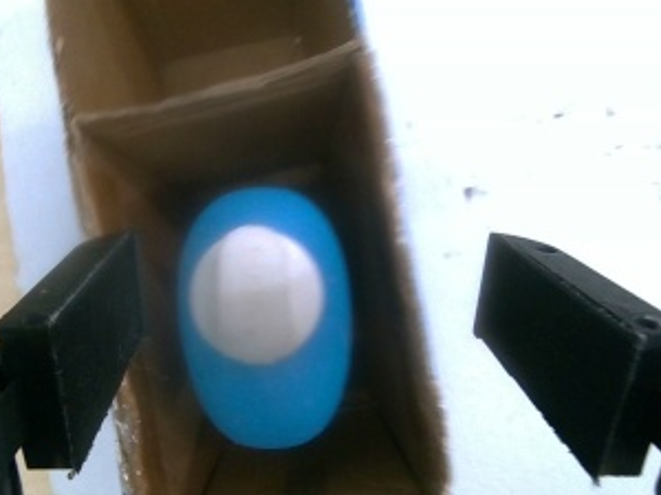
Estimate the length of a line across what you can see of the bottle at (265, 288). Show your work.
Real size ~ 7.8 cm
Opposite edges: (265, 188), (265, 445)
Apparent size = 445 - 188 = 257 px
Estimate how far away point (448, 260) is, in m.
0.300
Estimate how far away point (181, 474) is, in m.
0.190
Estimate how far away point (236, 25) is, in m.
0.291
